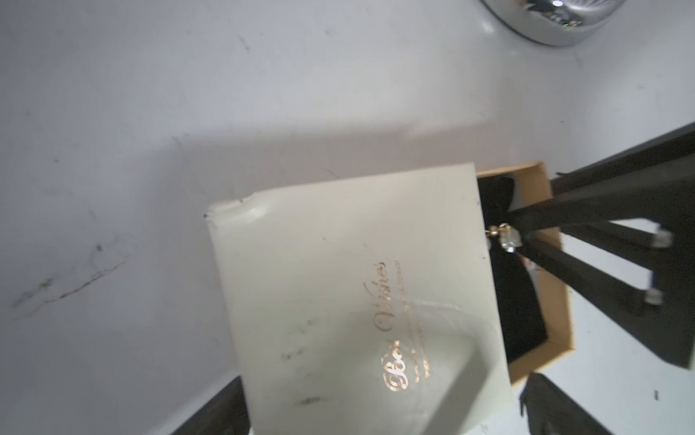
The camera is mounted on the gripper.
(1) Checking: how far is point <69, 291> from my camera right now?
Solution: around 10.2 centimeters
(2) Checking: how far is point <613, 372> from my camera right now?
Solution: around 18.4 centimeters
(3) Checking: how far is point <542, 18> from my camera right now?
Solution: around 16.2 centimeters
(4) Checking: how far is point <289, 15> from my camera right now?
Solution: around 12.7 centimeters
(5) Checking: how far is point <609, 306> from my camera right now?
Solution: around 10.4 centimeters
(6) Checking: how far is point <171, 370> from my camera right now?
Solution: around 10.9 centimeters
